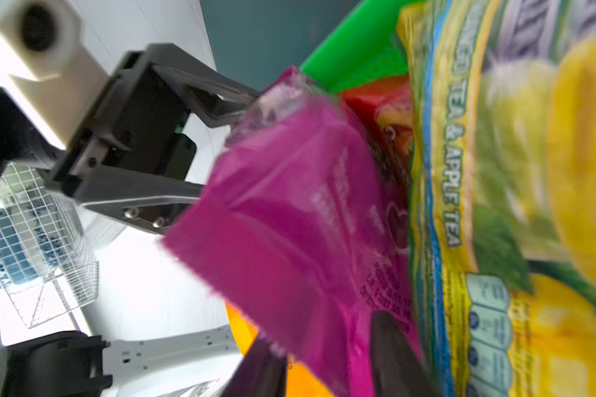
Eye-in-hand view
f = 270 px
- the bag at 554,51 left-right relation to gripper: Right
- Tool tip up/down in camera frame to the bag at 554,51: Up
